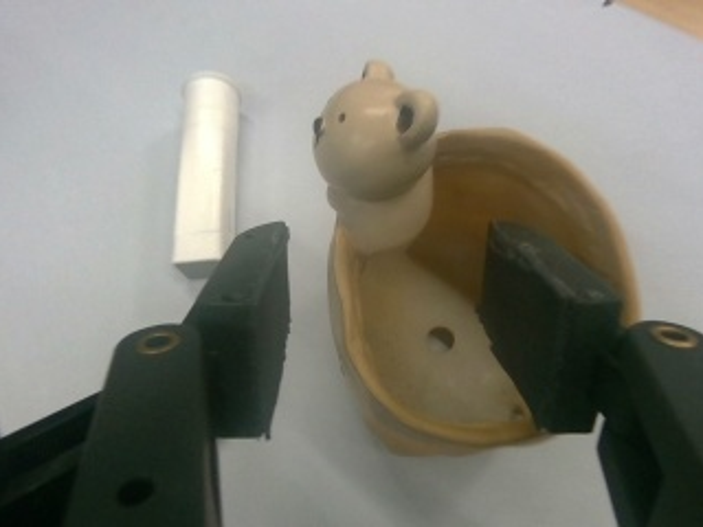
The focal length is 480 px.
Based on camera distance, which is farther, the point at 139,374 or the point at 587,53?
the point at 587,53

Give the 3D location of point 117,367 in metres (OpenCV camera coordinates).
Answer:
(-0.033, 0.015, 0.066)

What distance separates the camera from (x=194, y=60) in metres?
0.246

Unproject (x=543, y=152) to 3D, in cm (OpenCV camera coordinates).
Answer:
(4.7, -2.7, 11.7)

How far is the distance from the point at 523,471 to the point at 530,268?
4.00 inches

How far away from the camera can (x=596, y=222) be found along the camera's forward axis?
4.36 inches

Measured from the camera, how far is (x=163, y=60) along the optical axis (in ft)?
0.811

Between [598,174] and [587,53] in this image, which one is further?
[587,53]

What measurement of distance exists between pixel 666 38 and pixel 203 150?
0.231m

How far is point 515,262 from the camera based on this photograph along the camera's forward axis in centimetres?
9.1

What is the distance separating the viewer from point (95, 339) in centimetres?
18.4

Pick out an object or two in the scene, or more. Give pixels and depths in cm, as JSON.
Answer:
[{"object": "dish", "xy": [416, 330], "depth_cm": 17.7}, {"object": "tube", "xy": [207, 170], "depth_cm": 18.9}]

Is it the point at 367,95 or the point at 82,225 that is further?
the point at 82,225

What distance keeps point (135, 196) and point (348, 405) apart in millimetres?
131

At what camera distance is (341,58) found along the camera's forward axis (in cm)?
24.1

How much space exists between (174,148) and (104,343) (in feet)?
0.308

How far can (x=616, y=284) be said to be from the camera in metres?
0.100

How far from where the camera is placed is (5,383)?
178mm
